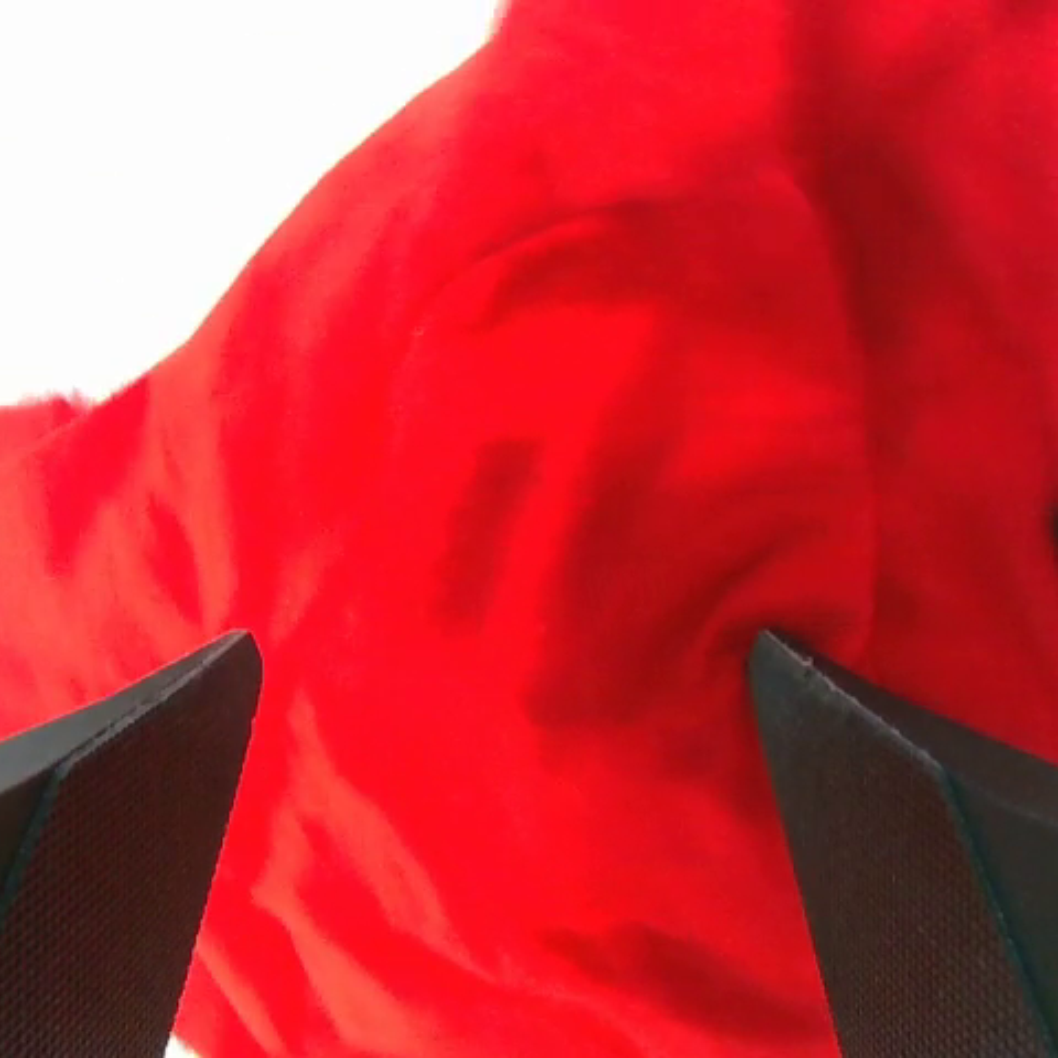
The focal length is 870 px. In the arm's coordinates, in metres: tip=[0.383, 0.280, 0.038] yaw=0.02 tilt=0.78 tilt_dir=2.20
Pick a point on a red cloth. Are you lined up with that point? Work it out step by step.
Red cloth: pixel (715, 320)
Where the gripper would land if lowered vertically: (509, 646)
Offset right in the image ≈ 0.029 m
Offset up in the image ≈ 0.054 m
Image right, in the arm's axes = (cos(yaw), sin(yaw)) = (cos(0.02), sin(0.02)) = (1.000, 0.020)
Image up, in the arm's axes = (-sin(yaw), cos(yaw)) = (-0.020, 1.000)
Move = offset right * image right + offset up * image up = 0.029 * (1.000, 0.020) + 0.054 * (-0.020, 1.000) = (0.028, 0.055) m
Target = tip + move = (0.383, 0.280) + (0.028, 0.055) = (0.411, 0.335) m
Length of the move = sqrt(0.028^2 + 0.055^2) = 0.062 m
Lined up (within 0.02 m)? 0.062 >= 0.02, so no
